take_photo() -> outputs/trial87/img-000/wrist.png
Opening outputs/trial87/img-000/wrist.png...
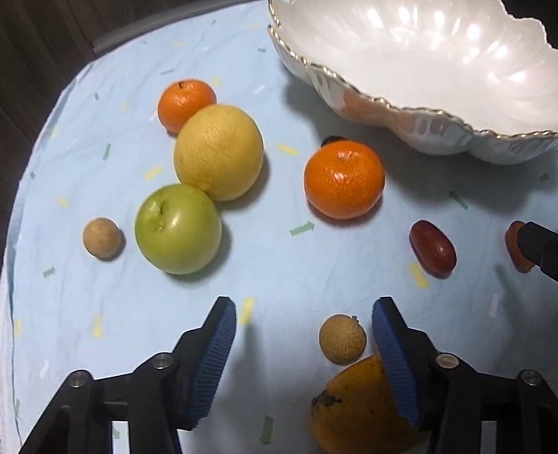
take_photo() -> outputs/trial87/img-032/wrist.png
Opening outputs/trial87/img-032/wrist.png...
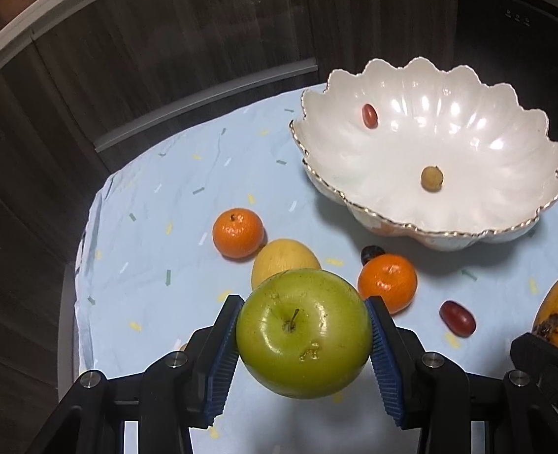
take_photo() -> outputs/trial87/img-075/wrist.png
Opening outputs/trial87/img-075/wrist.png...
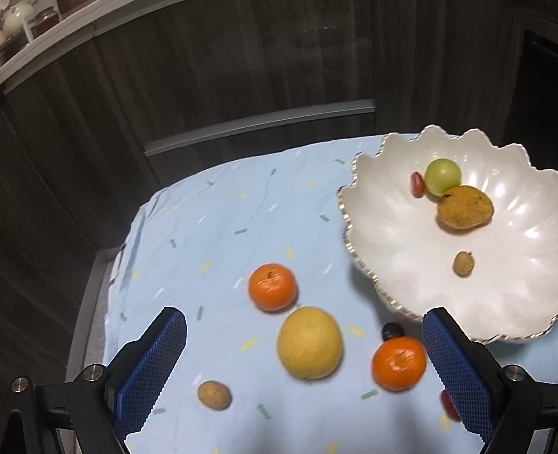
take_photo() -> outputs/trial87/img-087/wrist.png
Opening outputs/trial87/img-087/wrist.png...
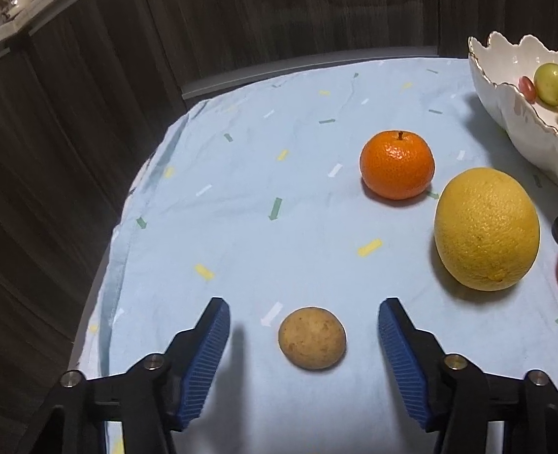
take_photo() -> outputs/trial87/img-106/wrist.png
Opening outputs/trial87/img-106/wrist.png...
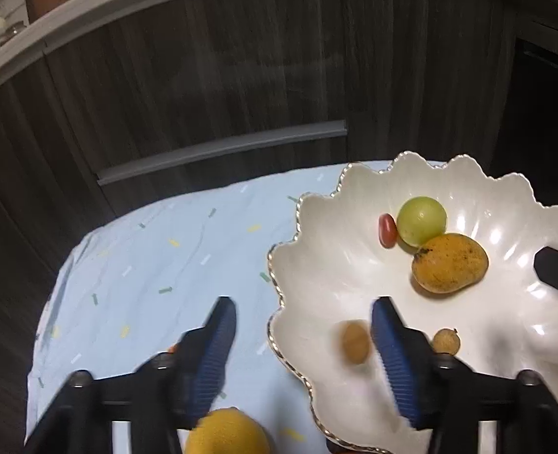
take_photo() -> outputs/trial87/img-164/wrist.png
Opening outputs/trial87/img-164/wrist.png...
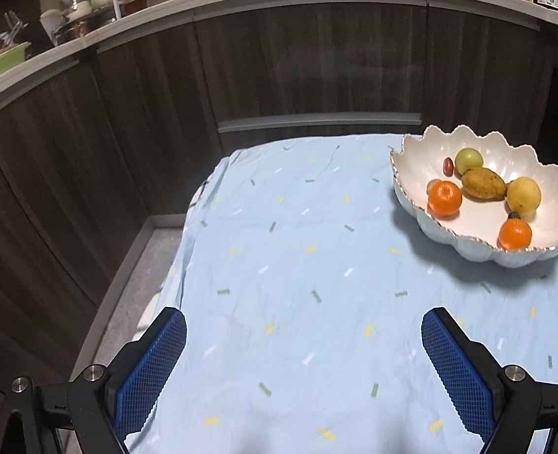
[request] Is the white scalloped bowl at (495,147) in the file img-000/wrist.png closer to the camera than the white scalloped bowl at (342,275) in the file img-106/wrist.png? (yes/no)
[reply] Yes
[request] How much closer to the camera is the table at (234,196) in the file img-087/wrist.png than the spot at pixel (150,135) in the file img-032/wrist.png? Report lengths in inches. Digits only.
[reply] 18
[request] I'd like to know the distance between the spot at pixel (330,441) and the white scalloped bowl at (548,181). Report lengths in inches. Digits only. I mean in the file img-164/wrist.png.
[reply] 18
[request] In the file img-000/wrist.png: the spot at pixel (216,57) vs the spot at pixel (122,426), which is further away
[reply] spot at pixel (216,57)
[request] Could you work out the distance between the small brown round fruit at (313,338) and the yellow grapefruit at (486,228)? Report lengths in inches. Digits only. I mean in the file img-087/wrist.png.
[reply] 3
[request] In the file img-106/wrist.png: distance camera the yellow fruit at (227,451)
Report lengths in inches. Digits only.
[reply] 5
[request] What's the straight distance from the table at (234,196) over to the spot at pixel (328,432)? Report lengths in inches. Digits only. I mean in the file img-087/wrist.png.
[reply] 6
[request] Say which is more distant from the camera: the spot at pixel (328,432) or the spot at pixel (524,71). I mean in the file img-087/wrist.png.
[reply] spot at pixel (524,71)
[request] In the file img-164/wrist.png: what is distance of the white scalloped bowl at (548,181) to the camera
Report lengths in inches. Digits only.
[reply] 12
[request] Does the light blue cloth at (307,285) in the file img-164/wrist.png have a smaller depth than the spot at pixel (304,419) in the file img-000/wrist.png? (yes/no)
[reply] No
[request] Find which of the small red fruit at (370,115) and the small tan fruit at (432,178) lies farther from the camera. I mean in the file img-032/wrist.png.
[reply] small red fruit
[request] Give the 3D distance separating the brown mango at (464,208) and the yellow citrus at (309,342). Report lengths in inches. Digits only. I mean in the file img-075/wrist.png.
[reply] 9
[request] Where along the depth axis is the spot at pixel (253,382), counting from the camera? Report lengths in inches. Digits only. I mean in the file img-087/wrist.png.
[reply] 5
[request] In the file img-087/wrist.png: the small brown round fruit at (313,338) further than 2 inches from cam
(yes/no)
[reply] Yes
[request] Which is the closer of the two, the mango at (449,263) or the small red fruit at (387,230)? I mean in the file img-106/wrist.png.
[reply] mango
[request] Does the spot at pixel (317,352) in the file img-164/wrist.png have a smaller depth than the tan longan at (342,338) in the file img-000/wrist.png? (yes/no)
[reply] No
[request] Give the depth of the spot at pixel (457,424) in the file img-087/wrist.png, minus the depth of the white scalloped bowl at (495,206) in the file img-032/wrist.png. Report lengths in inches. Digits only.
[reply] -8
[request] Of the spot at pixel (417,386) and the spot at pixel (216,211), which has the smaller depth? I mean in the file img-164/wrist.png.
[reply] spot at pixel (417,386)
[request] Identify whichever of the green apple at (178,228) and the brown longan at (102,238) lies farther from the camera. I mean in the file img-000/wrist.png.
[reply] brown longan
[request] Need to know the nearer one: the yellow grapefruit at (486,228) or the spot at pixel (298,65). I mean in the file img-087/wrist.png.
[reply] yellow grapefruit at (486,228)
